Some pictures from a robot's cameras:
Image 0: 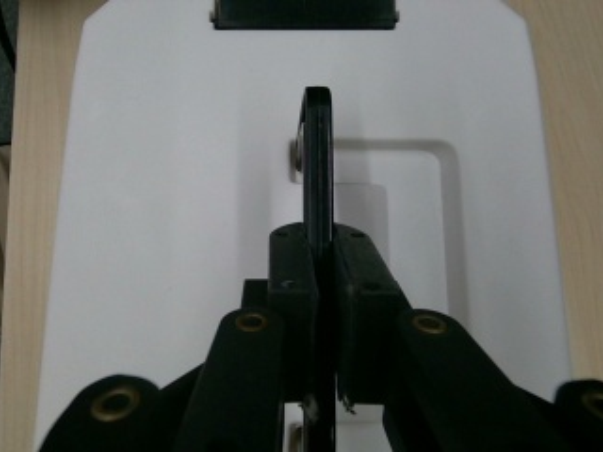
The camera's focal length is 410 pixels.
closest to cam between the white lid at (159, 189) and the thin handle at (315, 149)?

thin handle

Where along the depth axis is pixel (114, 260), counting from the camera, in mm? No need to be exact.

160

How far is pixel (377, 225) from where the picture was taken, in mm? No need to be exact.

172

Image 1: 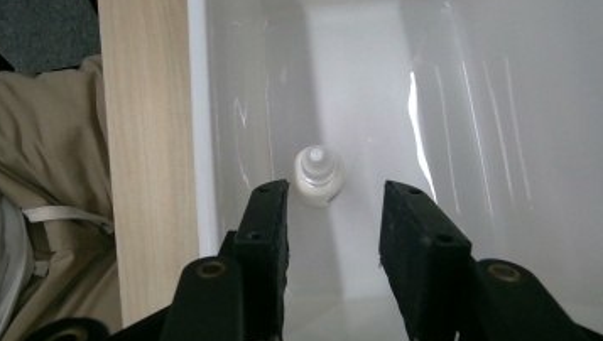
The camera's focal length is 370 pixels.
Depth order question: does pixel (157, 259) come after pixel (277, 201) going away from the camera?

Yes

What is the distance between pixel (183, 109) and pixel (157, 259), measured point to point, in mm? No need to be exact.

112

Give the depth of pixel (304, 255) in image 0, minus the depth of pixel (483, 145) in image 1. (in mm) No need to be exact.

-172

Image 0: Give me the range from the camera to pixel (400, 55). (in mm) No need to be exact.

176

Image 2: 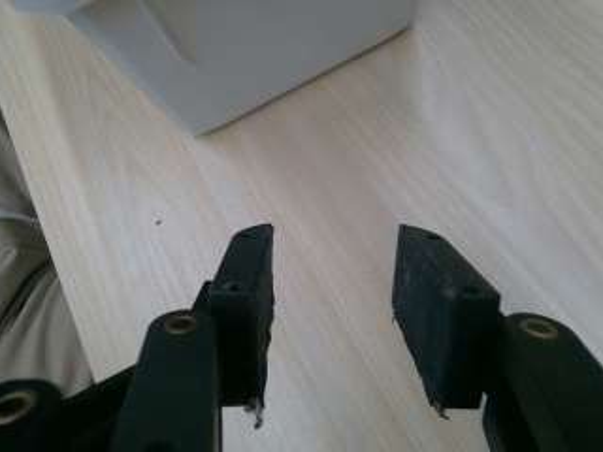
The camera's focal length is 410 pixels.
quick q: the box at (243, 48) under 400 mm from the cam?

Yes

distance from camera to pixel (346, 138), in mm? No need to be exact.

235

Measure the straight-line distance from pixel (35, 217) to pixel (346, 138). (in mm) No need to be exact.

327

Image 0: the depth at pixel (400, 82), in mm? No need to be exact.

176

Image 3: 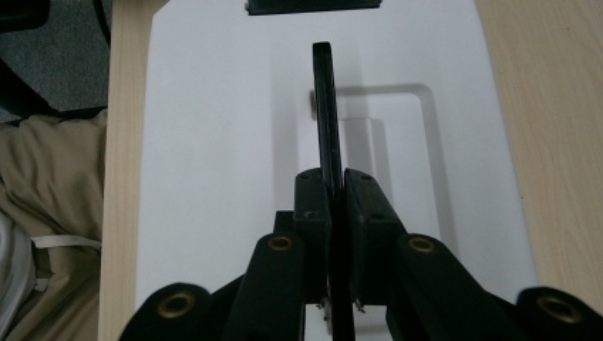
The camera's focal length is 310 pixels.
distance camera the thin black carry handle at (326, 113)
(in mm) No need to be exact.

111

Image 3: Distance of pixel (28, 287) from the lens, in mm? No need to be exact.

343

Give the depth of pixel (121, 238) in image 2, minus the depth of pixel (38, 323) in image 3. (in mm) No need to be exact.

-96

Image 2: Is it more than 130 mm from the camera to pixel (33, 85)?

Yes

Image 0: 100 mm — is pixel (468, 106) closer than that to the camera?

No

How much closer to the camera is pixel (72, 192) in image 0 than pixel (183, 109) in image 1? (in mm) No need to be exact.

117

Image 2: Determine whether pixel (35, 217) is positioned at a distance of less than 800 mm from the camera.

Yes

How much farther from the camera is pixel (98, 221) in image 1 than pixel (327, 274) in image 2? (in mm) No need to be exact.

163

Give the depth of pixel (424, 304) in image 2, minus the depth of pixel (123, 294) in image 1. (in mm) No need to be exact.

-167

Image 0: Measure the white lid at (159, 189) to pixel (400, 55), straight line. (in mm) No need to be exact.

116

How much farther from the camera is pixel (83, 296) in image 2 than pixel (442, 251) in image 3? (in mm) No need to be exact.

169

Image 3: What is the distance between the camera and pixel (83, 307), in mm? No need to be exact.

360

